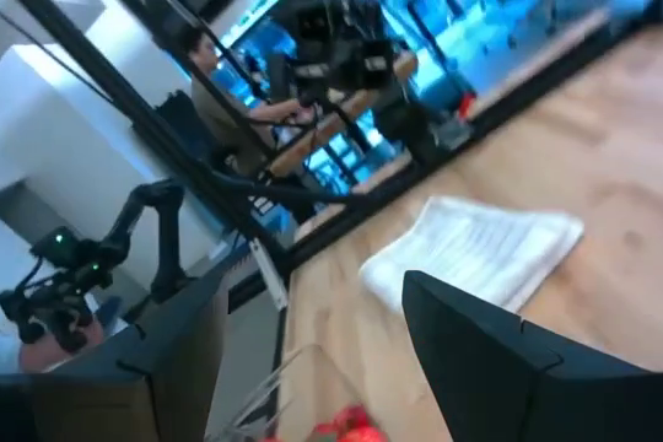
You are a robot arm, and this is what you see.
(1) How far should you strafe to line up with the cloth at (490,249)? In centimeters, please. Round it. Number only. Use signs: + is right.
Solution: 21
(2) How far forward until the jaws are level with the cloth at (490,249)? In centimeters, please. Round it. Number only.
Solution: 31
